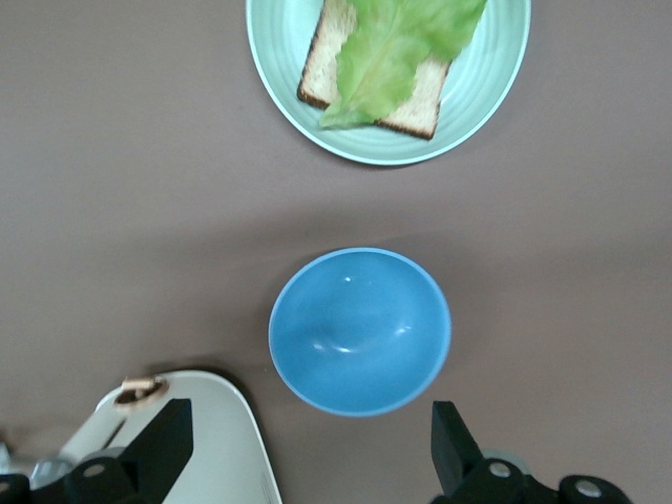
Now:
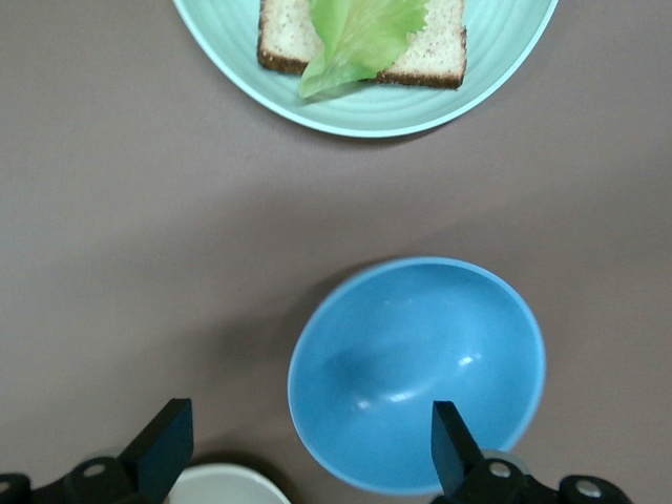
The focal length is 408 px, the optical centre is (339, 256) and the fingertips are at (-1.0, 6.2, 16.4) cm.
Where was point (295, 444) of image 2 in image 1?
[262, 372]
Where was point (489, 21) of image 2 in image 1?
[460, 100]
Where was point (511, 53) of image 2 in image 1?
[470, 123]
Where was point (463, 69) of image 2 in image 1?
[434, 129]
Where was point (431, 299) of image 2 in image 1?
[378, 281]
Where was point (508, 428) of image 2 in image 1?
[418, 380]
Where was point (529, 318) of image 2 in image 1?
[442, 304]
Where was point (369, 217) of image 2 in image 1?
[351, 217]
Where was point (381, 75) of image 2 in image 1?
[377, 121]
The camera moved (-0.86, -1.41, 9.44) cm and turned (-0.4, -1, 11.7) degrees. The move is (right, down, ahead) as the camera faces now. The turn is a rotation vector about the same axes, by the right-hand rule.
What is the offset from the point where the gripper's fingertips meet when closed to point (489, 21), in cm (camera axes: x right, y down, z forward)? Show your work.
In image 1: (460, 100)
Lens distortion: small
With the camera's turn undone = (460, 100) rotated by (0.4, 1, -11.7) degrees = (433, 74)
Disparity in x = 433 - 489 = -56 px
Pixels from centre = 433 - 339 = 94 px
Depth = (focal length × move right - pixels from centre × move ahead) / disparity = (408 × (-0.86) - 94 × 9.44) / (-56) = (-350.88 - 887.36) / (-56) = -1238.24 / (-56) = 22.1 cm
Right of the camera ≈ 8.2 cm
Down from the camera ≈ -12.9 cm
From the fingertips = (right, down, depth) - fingertips = (8.2, -12.9, 22.1) - (-1.0, 6.2, 16.4) = (9.2, -19.1, 5.7) cm
If I closed now, would that point be between the fingertips? no
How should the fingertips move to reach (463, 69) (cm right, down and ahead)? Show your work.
In image 1: (434, 129)
Lens distortion: small
With the camera's turn undone = (434, 129) rotated by (0.4, 1, -11.7) degrees = (413, 108)
Disparity in x = 413 - 463 = -50 px
Pixels from centre = 413 - 339 = 74 px
Depth = (focal length × move right - pixels from centre × move ahead) / disparity = (408 × (-0.86) - 74 × 9.44) / (-50) = (-350.88 - 698.56) / (-50) = -1049.44 / (-50) = 21.0 cm
Right of the camera = (x - centre x) × depth / focal length = (463 - 339) × 21.0 / 408 = 6.4 cm
Down from the camera = (y - centre y) × depth / focal length = (69 - 256) × 21.0 / 408 = -9.6 cm
From the fingertips = (right, down, depth) - fingertips = (6.4, -9.6, 21.0) - (-1.0, 6.2, 16.4) = (7.4, -15.8, 4.6) cm
If I closed now, would that point be between the fingertips? no
